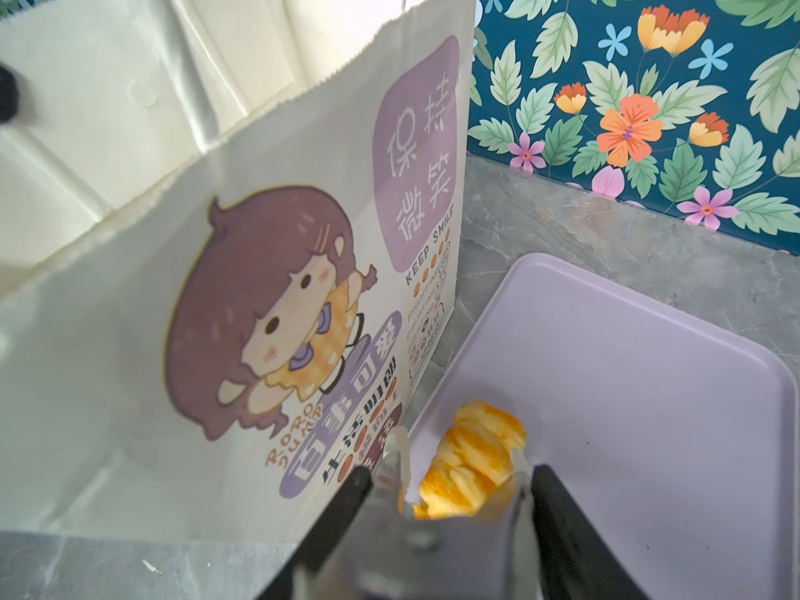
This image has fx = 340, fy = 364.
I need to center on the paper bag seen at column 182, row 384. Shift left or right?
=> left
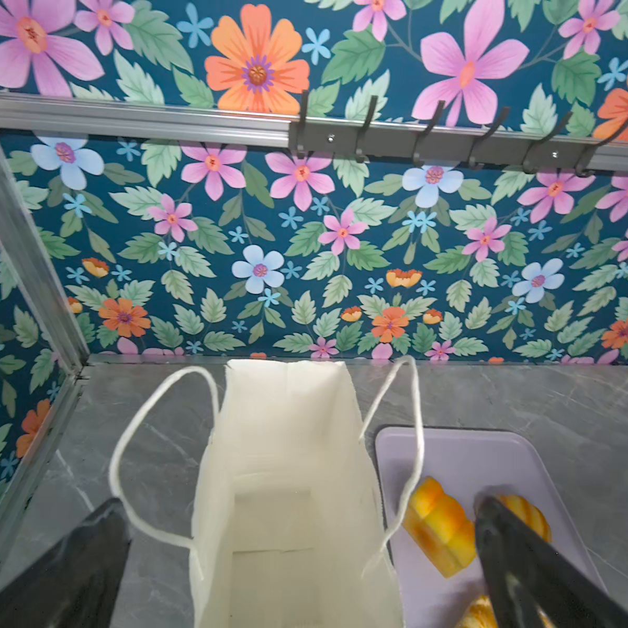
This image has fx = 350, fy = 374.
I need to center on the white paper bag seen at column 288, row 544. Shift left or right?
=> left
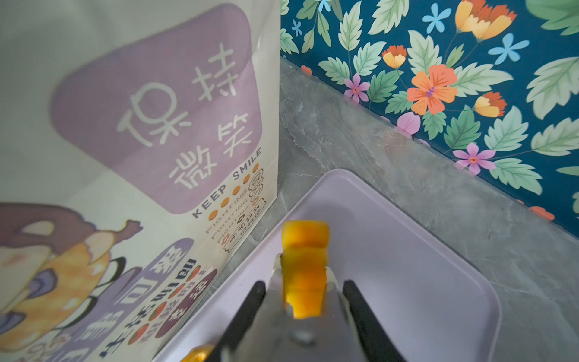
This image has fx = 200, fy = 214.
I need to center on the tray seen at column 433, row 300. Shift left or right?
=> right
